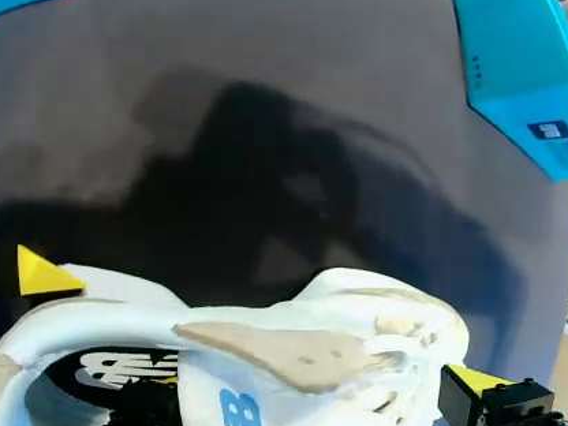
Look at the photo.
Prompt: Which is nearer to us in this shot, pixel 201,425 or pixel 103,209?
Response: pixel 201,425

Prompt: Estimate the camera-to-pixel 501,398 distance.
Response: 48 mm

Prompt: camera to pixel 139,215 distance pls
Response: 149 mm

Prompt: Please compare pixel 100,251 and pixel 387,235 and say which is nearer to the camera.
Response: pixel 100,251

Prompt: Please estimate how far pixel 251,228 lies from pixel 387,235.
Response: 106 mm

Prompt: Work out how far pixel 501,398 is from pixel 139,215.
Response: 179 mm

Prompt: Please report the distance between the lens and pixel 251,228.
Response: 173 mm

